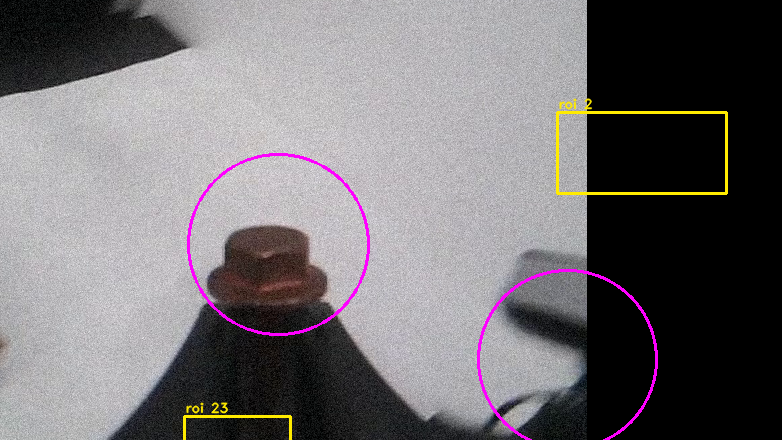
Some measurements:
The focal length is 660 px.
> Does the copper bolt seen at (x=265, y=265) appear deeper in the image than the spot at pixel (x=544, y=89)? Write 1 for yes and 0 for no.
0
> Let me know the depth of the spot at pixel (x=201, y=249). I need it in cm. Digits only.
53.0
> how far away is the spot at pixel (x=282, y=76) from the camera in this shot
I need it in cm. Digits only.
73.4
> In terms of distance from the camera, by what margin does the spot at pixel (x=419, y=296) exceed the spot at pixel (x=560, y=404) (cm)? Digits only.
37.8
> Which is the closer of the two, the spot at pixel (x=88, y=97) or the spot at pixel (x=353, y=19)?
spot at pixel (x=88, y=97)
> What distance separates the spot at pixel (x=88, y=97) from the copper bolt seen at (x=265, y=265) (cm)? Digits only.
50.5
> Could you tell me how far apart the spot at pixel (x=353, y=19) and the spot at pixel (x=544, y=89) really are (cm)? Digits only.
19.7
